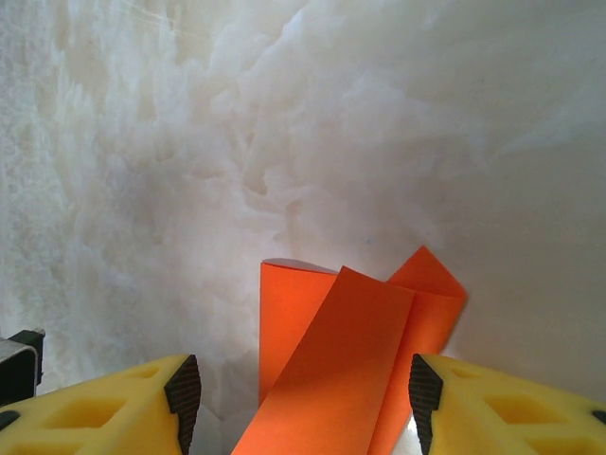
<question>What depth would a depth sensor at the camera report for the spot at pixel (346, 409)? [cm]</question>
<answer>roughly 10.7 centimeters</answer>
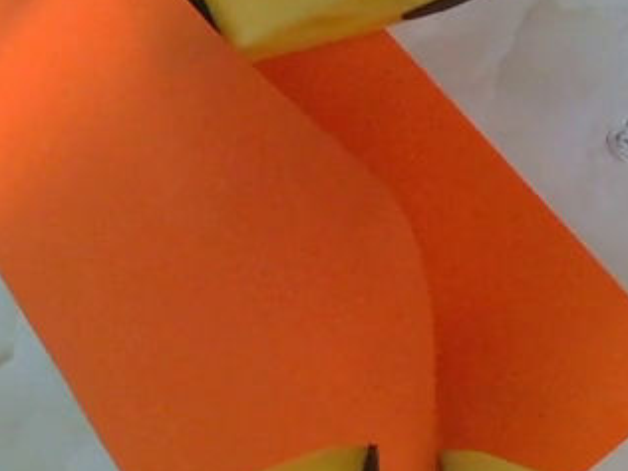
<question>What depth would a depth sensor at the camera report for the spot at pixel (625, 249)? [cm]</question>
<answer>roughly 13.1 centimeters</answer>
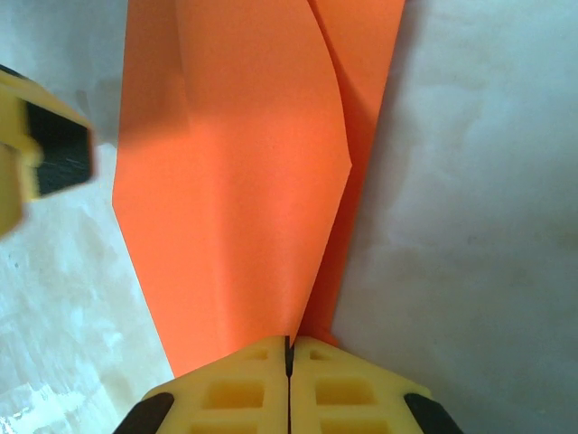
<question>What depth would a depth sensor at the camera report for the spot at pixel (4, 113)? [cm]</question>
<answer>roughly 8.3 centimeters</answer>
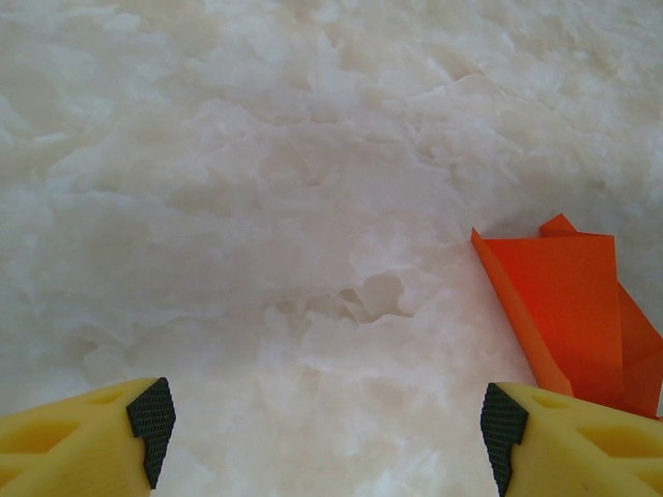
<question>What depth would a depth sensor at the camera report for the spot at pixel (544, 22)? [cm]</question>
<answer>roughly 35.9 centimeters</answer>
